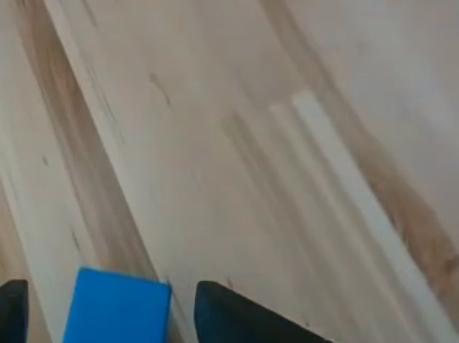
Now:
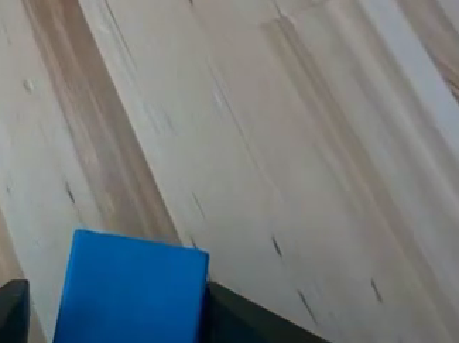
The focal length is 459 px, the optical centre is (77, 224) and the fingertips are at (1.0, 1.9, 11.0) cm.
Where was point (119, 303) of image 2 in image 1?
[109, 316]
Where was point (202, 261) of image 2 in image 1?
[167, 294]
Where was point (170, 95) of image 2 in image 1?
[152, 171]
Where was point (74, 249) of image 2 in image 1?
[78, 281]
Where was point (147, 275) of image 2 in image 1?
[129, 299]
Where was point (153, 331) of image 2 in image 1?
[132, 335]
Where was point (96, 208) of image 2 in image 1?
[95, 252]
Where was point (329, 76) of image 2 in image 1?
[272, 161]
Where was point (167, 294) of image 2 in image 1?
[142, 315]
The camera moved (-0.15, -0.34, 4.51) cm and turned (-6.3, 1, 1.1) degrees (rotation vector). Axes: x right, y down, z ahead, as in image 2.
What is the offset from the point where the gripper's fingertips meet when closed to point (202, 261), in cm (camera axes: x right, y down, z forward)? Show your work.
Same point in image 1: (167, 294)
Lens distortion: small
Without the rotation = (167, 294) rotated by (6.3, -1, -1.1) degrees = (159, 241)
Disparity in x = 159 - 202 = -43 px
Pixels from centre = 159 - 77 = 82 px
Depth = (focal length * move right - pixels from centre * move ahead) / disparity = (459 * (-0.15) - 82 * 4.51) / (-43) = (-68.85 - 369.82) / (-43) = -438.67 / (-43) = 10.2 cm
Right of the camera = (x - centre x) * depth / focal length = (202 - 77) * 10.2 / 459 = 2.8 cm
Down from the camera = (y - centre y) * depth / focal length = (261 - 224) * 10.2 / 459 = 0.8 cm
From the fingertips = (right, down, depth) - fingertips = (2.8, 0.8, 10.2) - (1.0, 1.9, 11.0) = (1.8, -1.1, -0.8) cm
Between the fingers? maybe
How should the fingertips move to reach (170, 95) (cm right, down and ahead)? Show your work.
Same point in image 1: (152, 171)
Lens distortion: small
Without the rotation = (152, 171) rotated by (6.3, -1, -1.1) degrees = (144, 118)
Disparity in x = 144 - 170 = -26 px
Pixels from centre = 144 - 77 = 67 px
Depth = (focal length * move right - pixels from centre * move ahead) / disparity = (459 * (-0.15) - 67 * 4.51) / (-26) = (-68.85 - 302.17) / (-26) = -371.02 / (-26) = 14.3 cm
Right of the camera = (x - centre x) * depth / focal length = (170 - 77) * 14.3 / 459 = 2.9 cm
Down from the camera = (y - centre y) * depth / focal length = (95 - 224) * 14.3 / 459 = -4.0 cm
From the fingertips = (right, down, depth) - fingertips = (2.9, -4.0, 14.3) - (1.0, 1.9, 11.0) = (1.9, -5.9, 3.3) cm
Between the fingers? no
